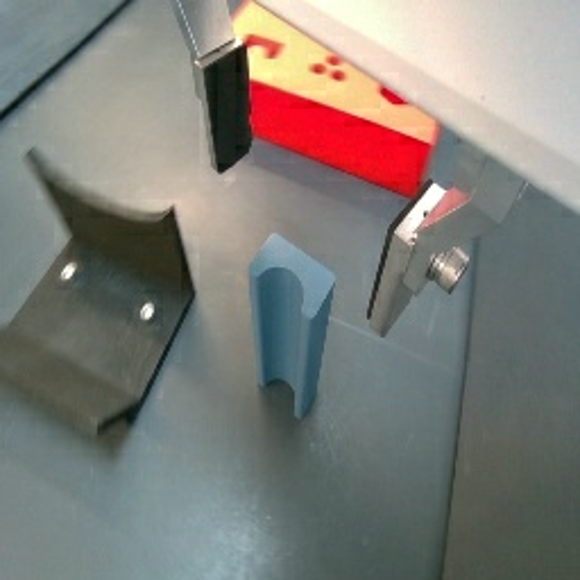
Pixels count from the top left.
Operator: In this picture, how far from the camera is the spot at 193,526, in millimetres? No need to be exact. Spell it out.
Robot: Two hundred fourteen millimetres.
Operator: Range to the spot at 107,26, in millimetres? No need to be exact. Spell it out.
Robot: Four hundred seventy-three millimetres.
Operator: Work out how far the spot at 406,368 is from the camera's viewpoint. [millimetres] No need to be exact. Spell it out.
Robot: Two hundred sixty millimetres.
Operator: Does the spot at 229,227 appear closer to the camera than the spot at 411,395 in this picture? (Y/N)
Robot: N.
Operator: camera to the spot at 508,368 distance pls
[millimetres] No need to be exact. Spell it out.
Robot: Two hundred twenty-eight millimetres.
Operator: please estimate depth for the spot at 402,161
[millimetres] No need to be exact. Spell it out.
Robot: Three hundred sixteen millimetres.
